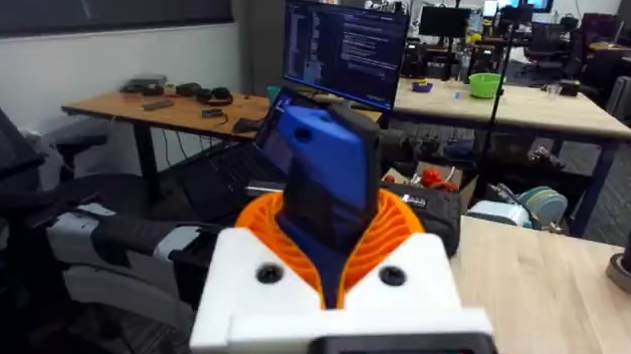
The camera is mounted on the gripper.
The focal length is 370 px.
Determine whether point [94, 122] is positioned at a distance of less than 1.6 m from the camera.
Nope.
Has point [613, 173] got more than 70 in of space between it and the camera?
Yep.
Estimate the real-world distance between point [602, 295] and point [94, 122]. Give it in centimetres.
245
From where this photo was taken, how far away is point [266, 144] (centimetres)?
108
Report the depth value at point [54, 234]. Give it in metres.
0.43
